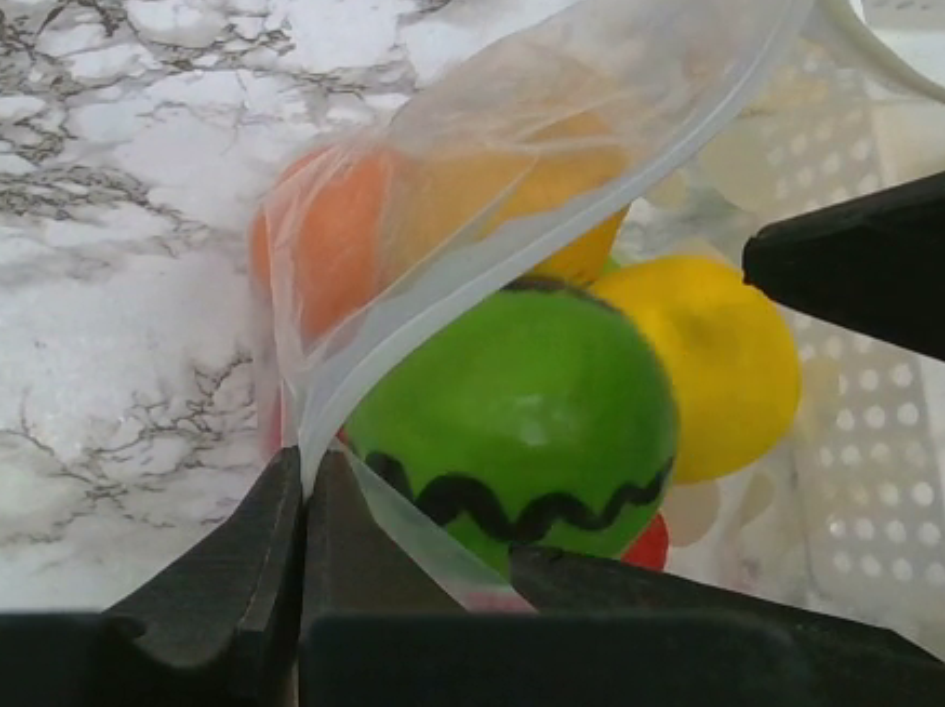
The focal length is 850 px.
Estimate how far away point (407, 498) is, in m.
0.188
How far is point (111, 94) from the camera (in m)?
0.338
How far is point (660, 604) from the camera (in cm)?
11.3
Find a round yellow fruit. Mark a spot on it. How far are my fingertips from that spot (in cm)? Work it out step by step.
Where the fingertips would meet: at (312, 468), depth ≈ 14.9 cm
Round yellow fruit: at (721, 338), depth ≈ 23.7 cm
Forward = object depth - fingertip depth = 23.7 - 14.9 = 8.8 cm
Right of the fingertips ≈ 11.1 cm
Down from the fingertips ≈ -2.5 cm
Total distance = √(forward² + right² + down²) = √(8.8² + 11.1² + (-2.5)²) = 14.4 cm
